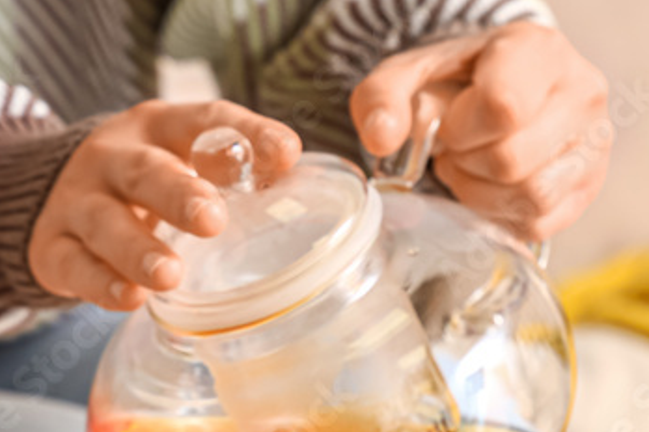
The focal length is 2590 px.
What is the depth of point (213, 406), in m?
0.785
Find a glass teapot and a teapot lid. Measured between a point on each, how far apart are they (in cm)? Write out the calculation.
Glass teapot: pixel (325, 388), depth ~ 76.8 cm
Teapot lid: pixel (267, 237), depth ~ 78.5 cm
Offset in the image plane ~ 5.0 cm
Depth offset = 78.5 - 76.8 = 1.7 cm
Total distance = sqrt(offset in the image plane**2 + depth offset**2) = sqrt(5.0**2 + 1.7**2) = 5.3 cm
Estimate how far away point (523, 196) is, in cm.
92.5
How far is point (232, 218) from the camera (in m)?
0.795
